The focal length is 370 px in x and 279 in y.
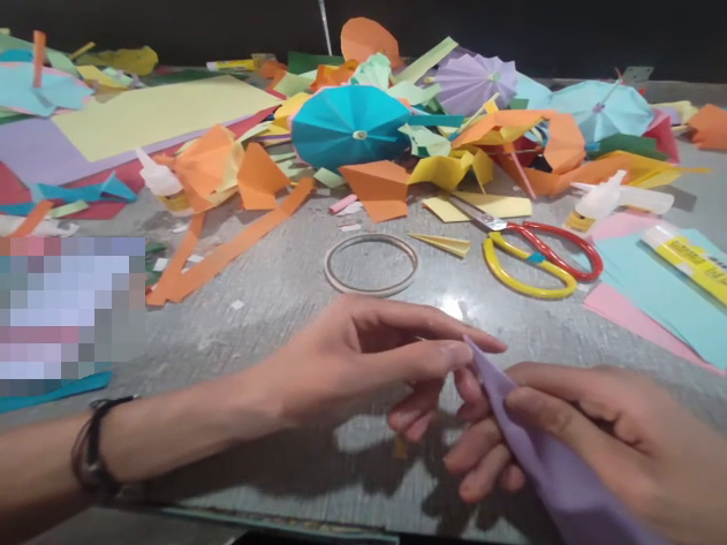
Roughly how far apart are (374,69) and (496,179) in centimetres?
24.2

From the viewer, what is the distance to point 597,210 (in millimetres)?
315

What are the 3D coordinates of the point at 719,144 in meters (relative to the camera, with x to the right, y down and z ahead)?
(0.494, -0.233, 0.444)

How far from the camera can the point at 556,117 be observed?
350 millimetres

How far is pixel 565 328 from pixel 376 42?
2.176ft

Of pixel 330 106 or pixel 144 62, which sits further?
pixel 144 62

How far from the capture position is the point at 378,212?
0.40 meters

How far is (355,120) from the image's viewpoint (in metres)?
0.37

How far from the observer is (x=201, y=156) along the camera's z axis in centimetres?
34.9

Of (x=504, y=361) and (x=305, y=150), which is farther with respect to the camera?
(x=305, y=150)

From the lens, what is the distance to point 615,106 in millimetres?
408

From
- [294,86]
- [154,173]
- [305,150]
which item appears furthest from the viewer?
[294,86]

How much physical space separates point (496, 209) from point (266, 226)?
24.6 centimetres

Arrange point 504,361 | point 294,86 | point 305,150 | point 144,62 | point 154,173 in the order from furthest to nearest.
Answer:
point 144,62, point 294,86, point 305,150, point 154,173, point 504,361

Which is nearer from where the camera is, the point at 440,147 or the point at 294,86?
the point at 440,147

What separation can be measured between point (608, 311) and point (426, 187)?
0.24m

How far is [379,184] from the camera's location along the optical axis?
38.9cm

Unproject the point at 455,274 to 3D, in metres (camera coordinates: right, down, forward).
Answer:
(0.084, 0.001, 0.341)

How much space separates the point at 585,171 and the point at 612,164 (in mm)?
31

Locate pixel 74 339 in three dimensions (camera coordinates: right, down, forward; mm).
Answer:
(-241, 70, 355)

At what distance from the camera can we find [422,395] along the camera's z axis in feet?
0.71

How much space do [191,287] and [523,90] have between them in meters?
0.56

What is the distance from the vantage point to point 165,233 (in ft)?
1.30
